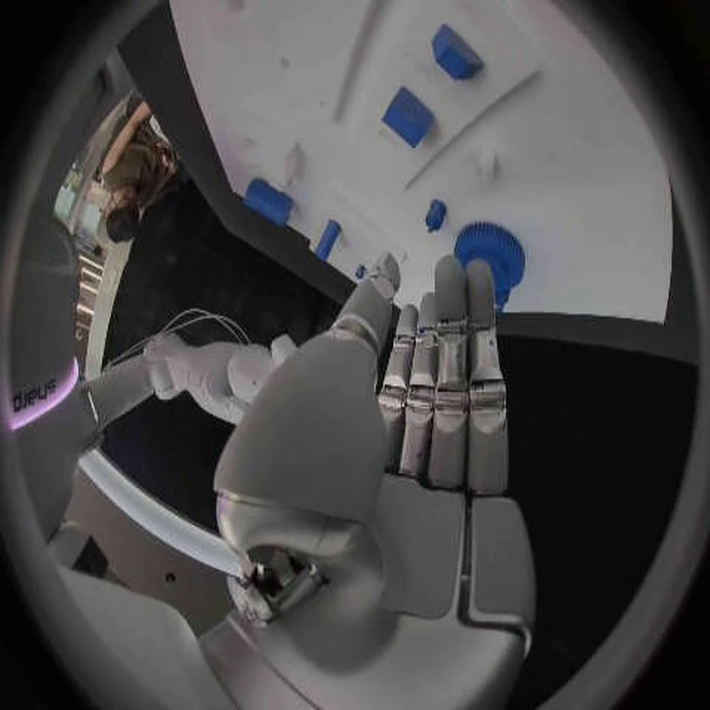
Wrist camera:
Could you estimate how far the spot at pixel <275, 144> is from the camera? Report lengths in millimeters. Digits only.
139

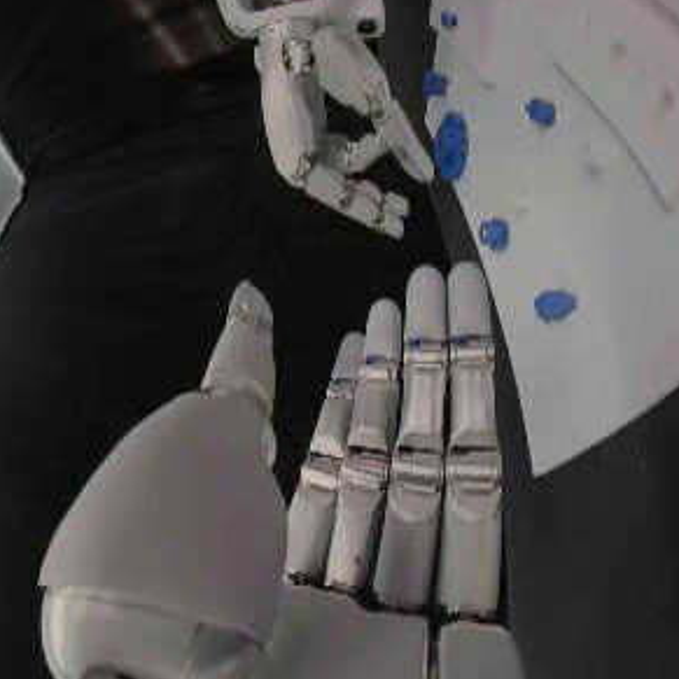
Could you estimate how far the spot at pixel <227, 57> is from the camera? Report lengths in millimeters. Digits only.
1230

